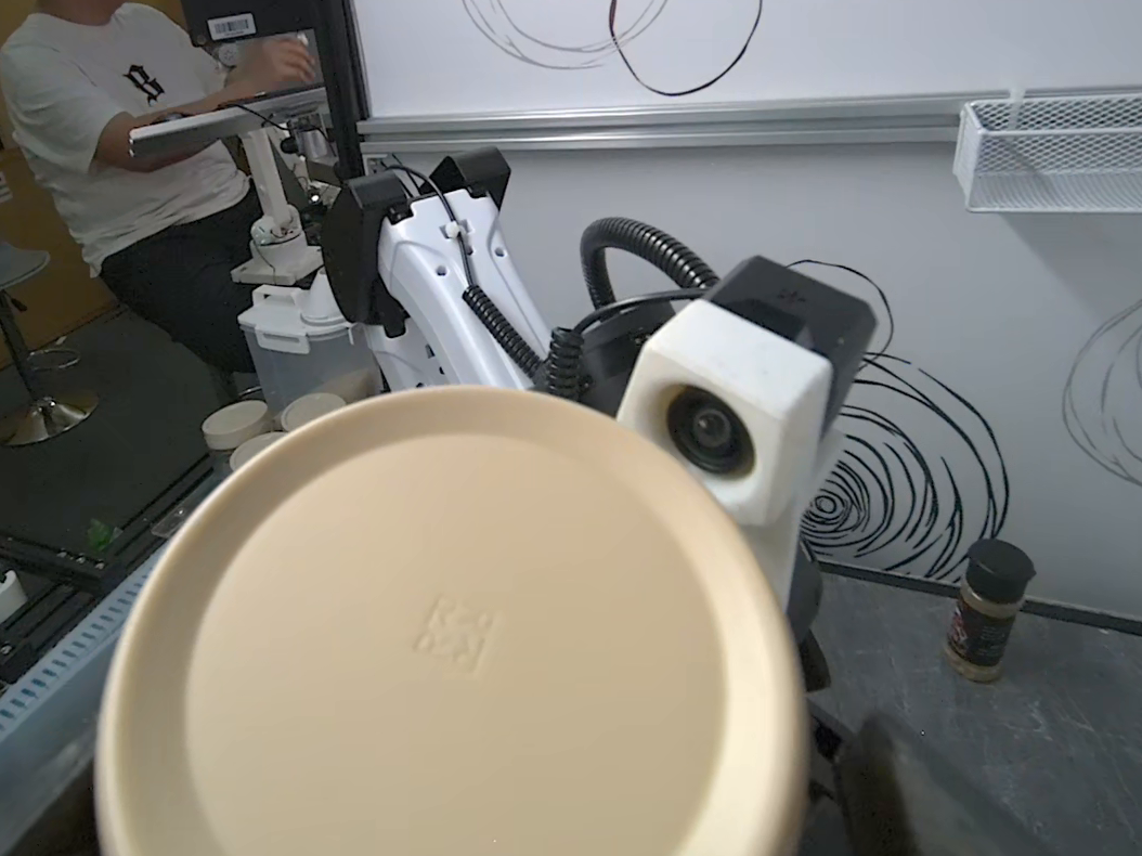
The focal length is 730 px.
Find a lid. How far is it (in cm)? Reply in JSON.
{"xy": [452, 750], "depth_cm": 7.2}
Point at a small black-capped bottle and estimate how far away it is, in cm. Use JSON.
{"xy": [1001, 569], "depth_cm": 53.6}
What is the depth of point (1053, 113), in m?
0.503
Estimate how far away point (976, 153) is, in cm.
48.0
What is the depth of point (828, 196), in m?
0.619
